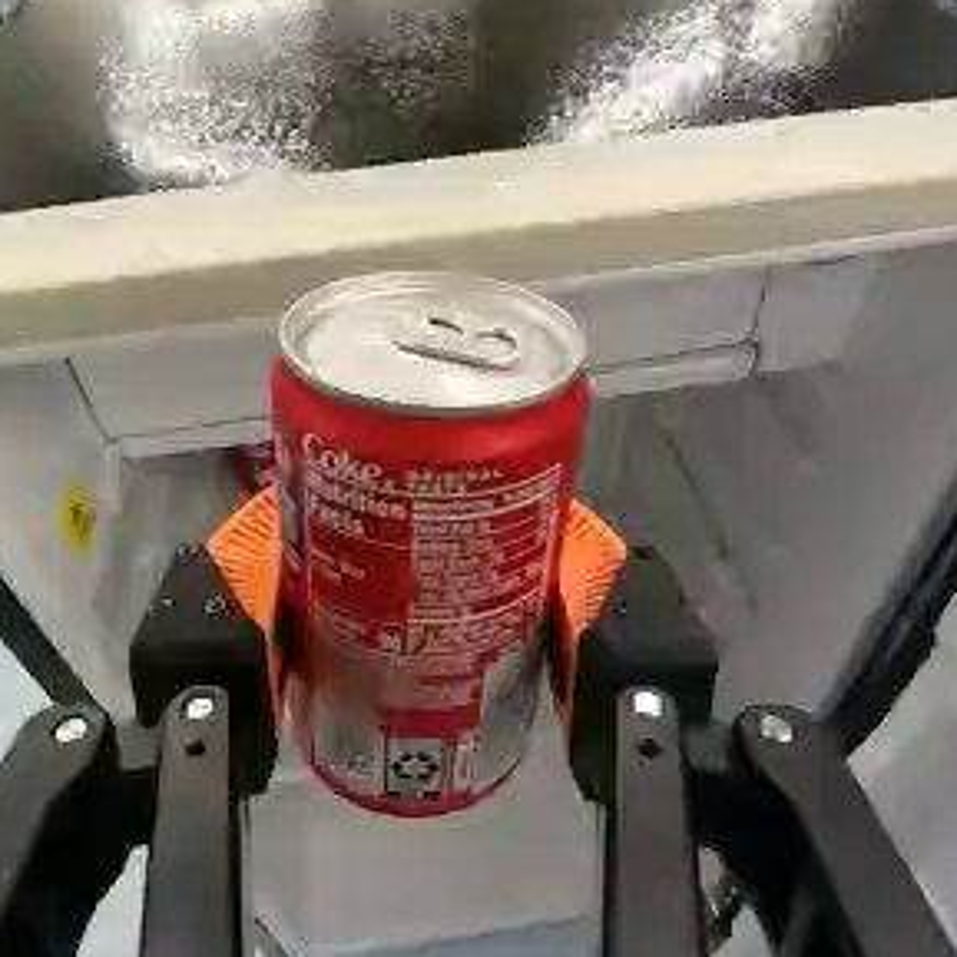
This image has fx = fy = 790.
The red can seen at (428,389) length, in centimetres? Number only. 11.6
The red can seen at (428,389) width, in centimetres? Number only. 5.0
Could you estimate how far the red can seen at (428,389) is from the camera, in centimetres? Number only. 13.1
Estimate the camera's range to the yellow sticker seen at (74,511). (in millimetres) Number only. 367
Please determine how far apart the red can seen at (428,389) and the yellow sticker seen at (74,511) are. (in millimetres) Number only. 291
